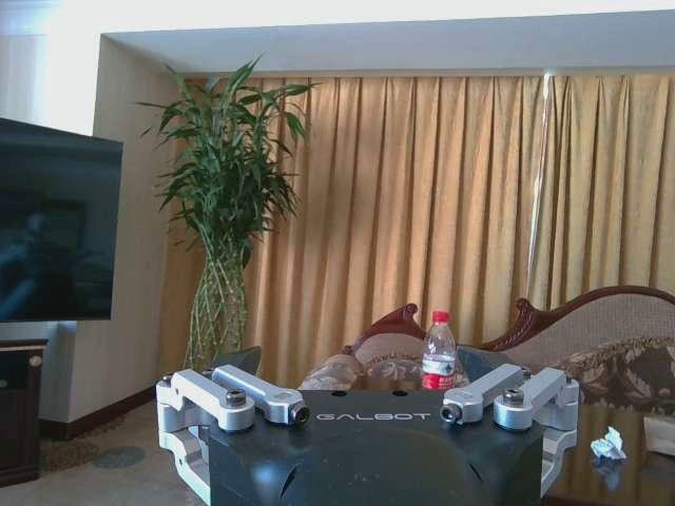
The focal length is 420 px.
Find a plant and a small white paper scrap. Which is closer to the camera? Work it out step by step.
Plant: pixel (228, 183), depth ≈ 214.6 cm
Small white paper scrap: pixel (608, 447), depth ≈ 67.8 cm
Compare the depths: 67.8 < 214.6
Answer: small white paper scrap
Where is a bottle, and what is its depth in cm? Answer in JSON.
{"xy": [439, 343], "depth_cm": 79.8}
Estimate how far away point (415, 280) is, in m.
2.740
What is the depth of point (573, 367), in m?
1.815
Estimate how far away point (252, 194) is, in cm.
216.4
